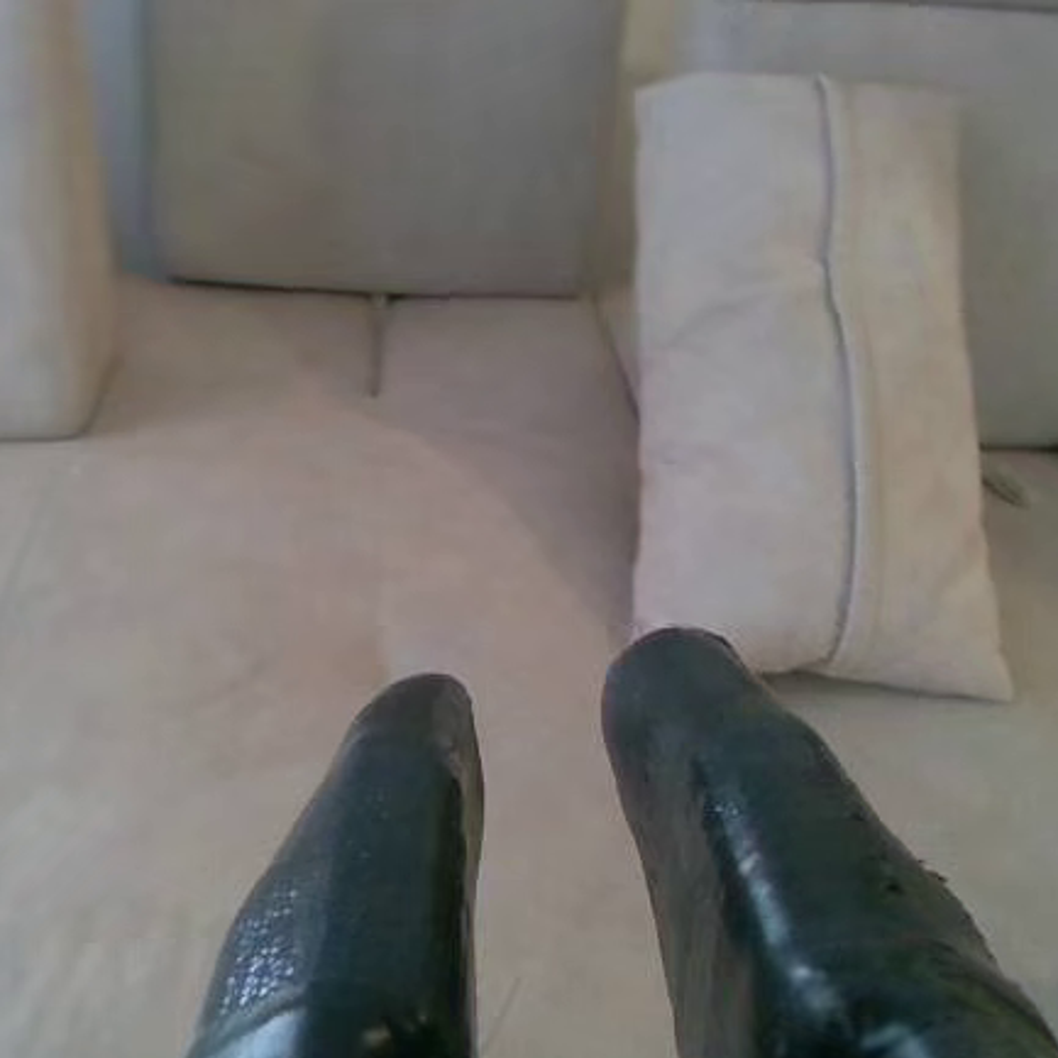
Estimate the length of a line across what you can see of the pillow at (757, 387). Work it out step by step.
Physical span ≈ 24.2 cm
Edge pixels: (641, 387), (968, 387)
Span in the image = 968 - 641 = 327 px
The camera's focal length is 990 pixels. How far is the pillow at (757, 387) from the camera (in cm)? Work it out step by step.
Depth = focal length * physical span / span in the image = 990 * 24.2 / 327 = 73.3 cm
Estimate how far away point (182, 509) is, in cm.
82.3
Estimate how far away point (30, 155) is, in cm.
82.7
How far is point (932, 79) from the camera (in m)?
0.867
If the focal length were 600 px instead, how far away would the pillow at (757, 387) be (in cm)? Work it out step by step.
Depth = focal length * physical span / span in the image = 600 * 24.2 / 327 = 44.4 cm
